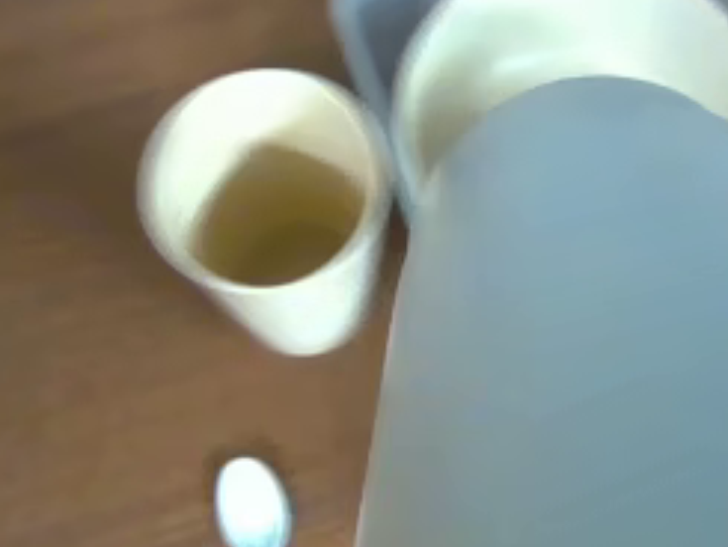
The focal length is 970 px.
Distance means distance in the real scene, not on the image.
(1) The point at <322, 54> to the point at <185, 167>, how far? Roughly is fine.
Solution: About 20 centimeters.
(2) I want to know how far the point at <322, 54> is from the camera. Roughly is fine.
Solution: About 57 centimeters.
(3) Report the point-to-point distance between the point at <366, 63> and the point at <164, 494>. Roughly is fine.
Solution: About 24 centimeters.
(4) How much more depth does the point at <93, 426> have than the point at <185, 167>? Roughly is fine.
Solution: About 12 centimeters.
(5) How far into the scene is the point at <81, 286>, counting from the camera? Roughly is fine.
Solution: About 54 centimeters.
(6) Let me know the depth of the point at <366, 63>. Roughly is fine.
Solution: About 46 centimeters.
